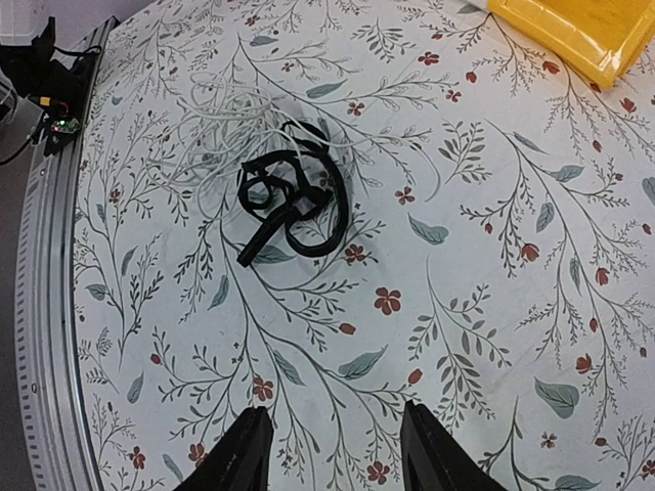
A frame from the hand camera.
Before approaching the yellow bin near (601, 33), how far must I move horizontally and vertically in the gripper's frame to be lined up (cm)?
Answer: Right: 25.7 centimeters; up: 17.4 centimeters.
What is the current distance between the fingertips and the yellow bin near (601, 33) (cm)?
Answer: 37.9 centimeters.
